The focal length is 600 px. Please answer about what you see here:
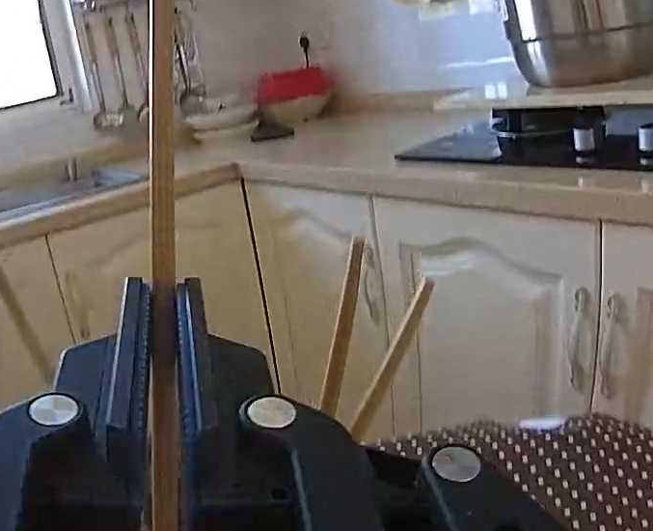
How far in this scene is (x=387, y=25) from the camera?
60.59 inches

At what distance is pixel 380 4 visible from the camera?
1527mm

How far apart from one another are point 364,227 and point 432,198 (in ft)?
0.576

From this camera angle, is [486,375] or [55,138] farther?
[55,138]

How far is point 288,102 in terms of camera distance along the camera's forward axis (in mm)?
1669

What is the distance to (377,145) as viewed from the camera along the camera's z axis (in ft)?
3.706

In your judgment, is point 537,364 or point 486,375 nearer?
point 537,364

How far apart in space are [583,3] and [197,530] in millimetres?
875

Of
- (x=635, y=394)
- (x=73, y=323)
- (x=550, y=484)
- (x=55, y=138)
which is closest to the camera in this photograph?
(x=550, y=484)

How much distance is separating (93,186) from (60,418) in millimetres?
1333

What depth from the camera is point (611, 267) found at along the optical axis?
0.637 m

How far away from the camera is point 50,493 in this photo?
2.62 inches

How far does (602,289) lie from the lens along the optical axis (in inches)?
25.86

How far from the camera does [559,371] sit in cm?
74.5

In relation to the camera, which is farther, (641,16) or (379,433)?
(379,433)

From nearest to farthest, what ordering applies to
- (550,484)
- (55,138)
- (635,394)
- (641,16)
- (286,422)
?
(286,422)
(550,484)
(635,394)
(641,16)
(55,138)

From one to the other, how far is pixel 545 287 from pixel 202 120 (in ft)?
3.864

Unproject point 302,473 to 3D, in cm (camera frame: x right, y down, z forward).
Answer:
(-0.2, 2.7, 7.4)

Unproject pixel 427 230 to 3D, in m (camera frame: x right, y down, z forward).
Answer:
(0.149, -0.047, 0.866)

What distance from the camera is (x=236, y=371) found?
0.312 feet

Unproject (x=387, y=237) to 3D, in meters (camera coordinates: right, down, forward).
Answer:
(0.097, -0.041, 0.948)

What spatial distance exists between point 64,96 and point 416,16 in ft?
3.388

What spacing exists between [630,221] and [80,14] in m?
1.502
